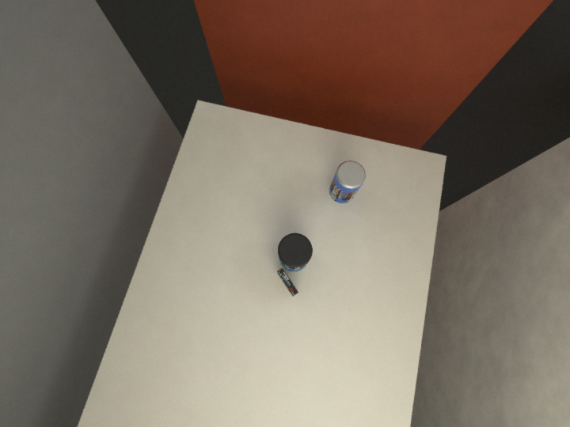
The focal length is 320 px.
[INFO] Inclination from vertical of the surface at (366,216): 90 degrees
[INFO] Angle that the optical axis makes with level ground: 75 degrees
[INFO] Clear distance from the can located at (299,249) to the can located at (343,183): 13.8 cm
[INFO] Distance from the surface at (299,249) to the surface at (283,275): 6.9 cm
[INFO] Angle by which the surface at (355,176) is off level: 0 degrees
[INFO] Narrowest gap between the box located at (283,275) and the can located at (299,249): 0.7 cm
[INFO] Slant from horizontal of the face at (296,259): 0 degrees
